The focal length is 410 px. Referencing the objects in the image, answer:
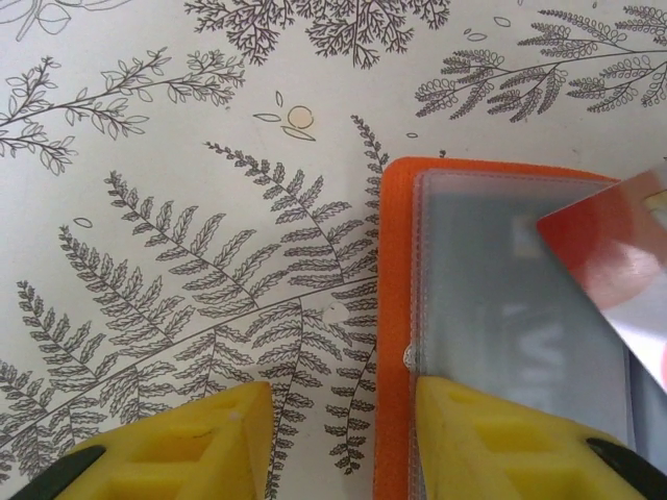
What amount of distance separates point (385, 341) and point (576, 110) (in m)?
0.094

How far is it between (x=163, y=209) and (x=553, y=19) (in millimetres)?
136

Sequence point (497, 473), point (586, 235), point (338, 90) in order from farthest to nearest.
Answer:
1. point (338, 90)
2. point (586, 235)
3. point (497, 473)

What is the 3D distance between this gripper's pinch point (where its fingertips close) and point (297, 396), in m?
0.021

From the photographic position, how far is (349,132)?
4.74 inches

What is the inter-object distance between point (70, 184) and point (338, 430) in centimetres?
10.1

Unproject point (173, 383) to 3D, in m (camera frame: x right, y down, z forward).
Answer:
(-0.044, 0.036, 0.109)

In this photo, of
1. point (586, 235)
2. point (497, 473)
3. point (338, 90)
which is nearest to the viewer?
point (497, 473)

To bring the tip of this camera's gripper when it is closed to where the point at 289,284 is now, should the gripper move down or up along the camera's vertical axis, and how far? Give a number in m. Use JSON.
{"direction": "up", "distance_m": 0.025}

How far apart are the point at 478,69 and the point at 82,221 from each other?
0.126 meters

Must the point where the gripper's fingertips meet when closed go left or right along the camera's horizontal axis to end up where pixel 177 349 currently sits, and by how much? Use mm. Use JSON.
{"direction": "left", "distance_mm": 45}

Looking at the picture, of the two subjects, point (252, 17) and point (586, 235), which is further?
point (252, 17)

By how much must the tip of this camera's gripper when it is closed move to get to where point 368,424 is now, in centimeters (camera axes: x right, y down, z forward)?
(0.7, 1.3, 1.7)

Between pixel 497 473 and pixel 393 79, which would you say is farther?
pixel 393 79

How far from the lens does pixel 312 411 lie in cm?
11.0

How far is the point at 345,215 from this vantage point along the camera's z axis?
117 mm

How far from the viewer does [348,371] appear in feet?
0.367

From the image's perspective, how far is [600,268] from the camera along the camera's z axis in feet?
0.316

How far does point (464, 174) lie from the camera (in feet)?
0.351

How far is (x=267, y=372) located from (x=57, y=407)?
0.056 metres

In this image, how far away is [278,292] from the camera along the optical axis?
0.113 metres

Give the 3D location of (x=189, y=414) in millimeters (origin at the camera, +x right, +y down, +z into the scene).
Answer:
(-27, 30, 74)

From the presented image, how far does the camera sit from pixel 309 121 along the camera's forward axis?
12.0 centimetres

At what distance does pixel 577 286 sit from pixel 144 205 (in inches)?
4.65

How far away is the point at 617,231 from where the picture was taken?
9.4 centimetres

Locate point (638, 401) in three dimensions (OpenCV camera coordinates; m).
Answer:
(0.076, 0.038, 0.101)

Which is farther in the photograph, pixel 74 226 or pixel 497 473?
pixel 74 226
